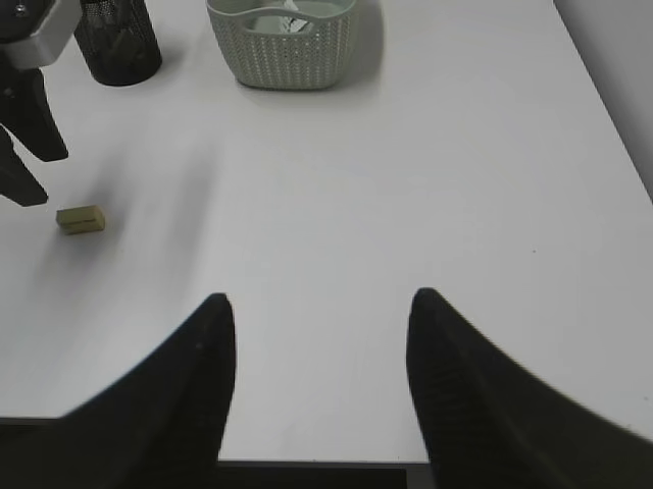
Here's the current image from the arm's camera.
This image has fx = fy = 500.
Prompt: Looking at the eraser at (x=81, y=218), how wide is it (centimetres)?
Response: Around 2.2 centimetres, I'd say.

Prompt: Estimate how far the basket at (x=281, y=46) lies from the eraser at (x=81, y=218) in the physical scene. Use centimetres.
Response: It's about 23.5 centimetres.

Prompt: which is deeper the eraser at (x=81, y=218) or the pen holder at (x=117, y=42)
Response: The pen holder.

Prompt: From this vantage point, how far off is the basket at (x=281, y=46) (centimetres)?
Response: Approximately 47.5 centimetres.

